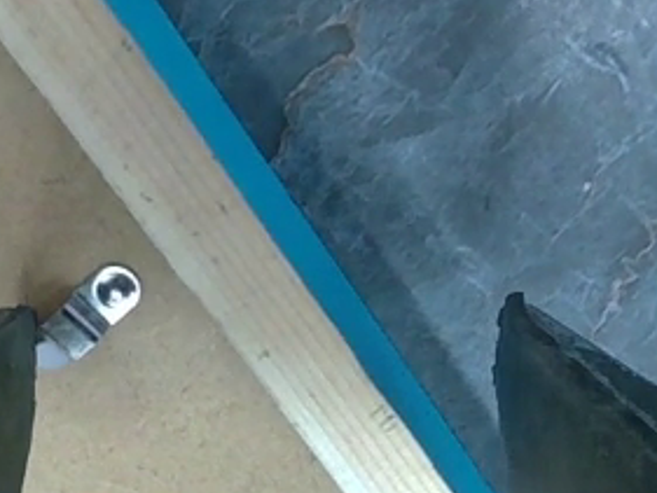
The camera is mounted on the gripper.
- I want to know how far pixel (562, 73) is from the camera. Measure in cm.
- Approximately 14.7 cm.
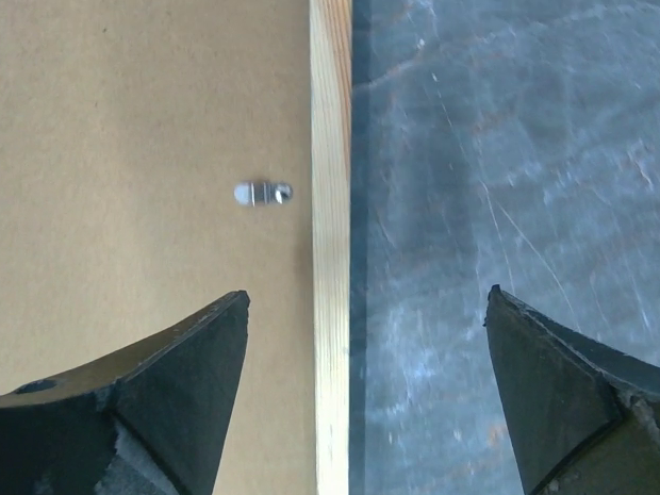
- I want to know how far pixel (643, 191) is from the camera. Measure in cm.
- Approximately 19.5 cm.
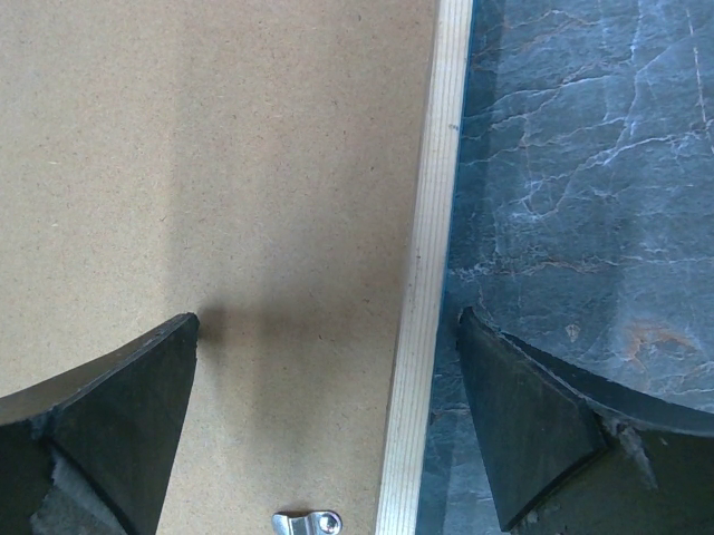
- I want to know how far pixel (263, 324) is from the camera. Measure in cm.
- Approximately 15.8 cm.
